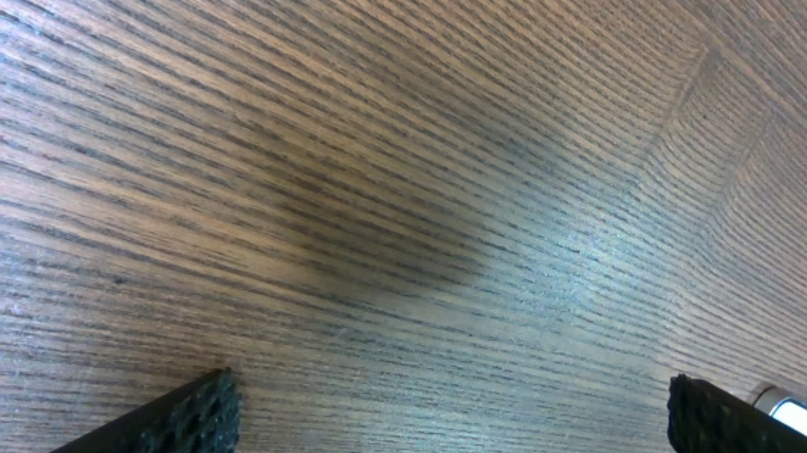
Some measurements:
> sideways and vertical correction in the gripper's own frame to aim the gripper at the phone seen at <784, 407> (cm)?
Right by 13.7 centimetres, down by 7.8 centimetres
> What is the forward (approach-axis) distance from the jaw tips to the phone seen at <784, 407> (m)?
0.072 metres
